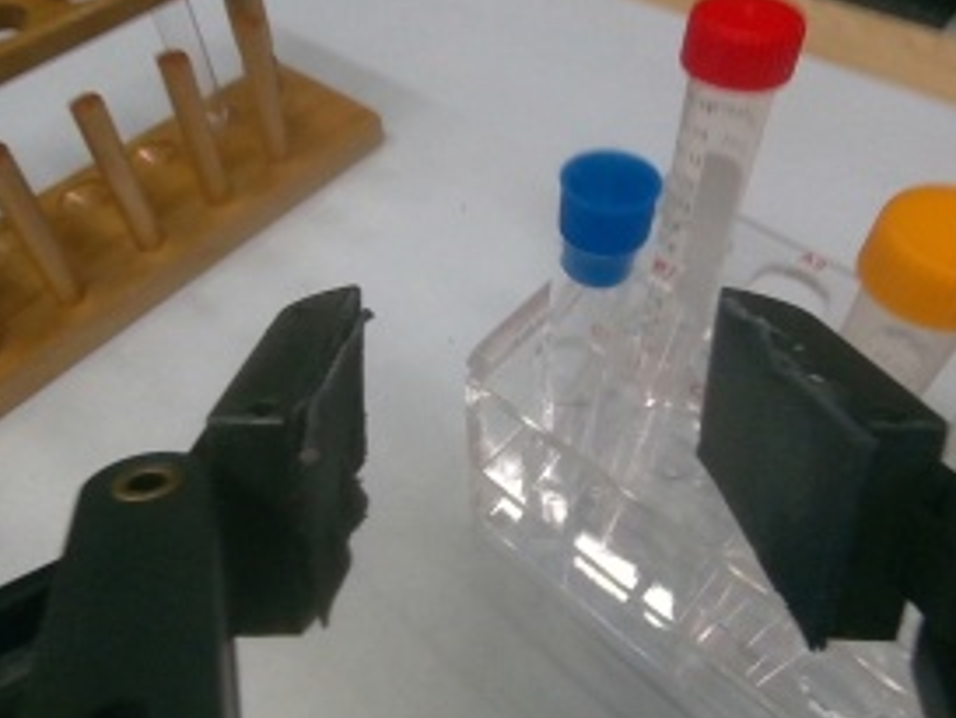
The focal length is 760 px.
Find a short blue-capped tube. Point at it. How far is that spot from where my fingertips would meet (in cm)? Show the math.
Where the fingertips would meet: at (521, 351), depth: about 11.2 cm
Short blue-capped tube: at (604, 239), depth: about 12.3 cm
Forward = object depth - fingertip depth = 12.3 - 11.2 = 1.1 cm
Right of the fingertips: about 1.4 cm
Down from the fingertips: about -1.7 cm
Straight-line distance = sqrt(forward^2 + right^2 + down^2) = sqrt(1.1^2 + 1.4^2 + (-1.7)^2) = 2.5 cm
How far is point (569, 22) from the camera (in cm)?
37.6
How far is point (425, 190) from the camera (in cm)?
29.9
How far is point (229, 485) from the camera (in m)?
0.071
